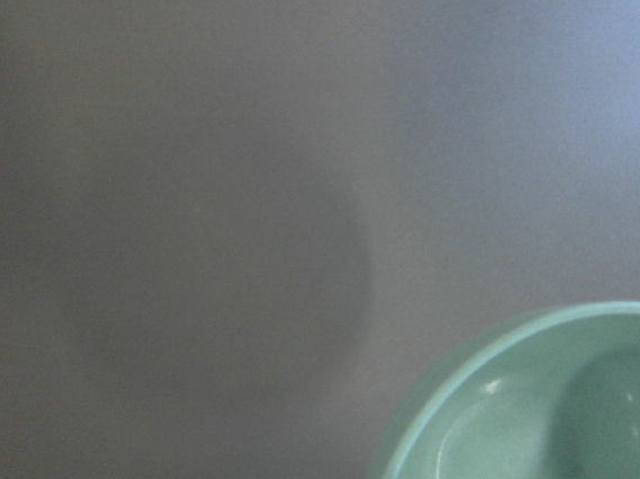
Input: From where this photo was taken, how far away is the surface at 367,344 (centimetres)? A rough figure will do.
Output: Roughly 27 cm
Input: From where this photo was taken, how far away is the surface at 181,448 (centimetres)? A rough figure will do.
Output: Roughly 24 cm
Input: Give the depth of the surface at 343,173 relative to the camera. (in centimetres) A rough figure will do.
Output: Roughly 26 cm
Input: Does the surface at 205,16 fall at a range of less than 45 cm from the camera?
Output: Yes
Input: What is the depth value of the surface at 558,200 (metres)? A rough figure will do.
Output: Roughly 0.30 m
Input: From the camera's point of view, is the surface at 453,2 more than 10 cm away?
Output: Yes
